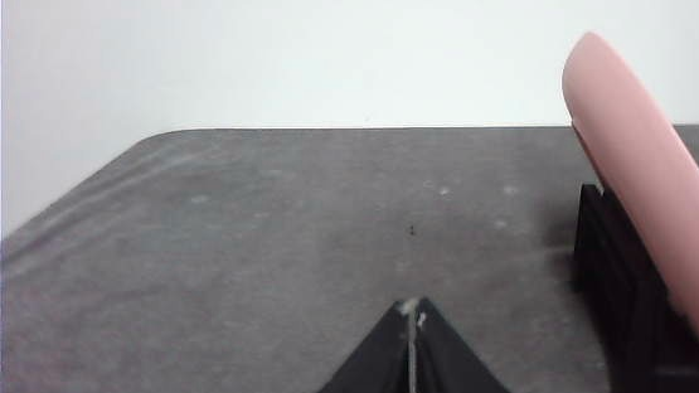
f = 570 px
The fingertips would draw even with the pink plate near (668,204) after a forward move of 111 mm.
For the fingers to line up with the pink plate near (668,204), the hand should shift 103 mm to the right.
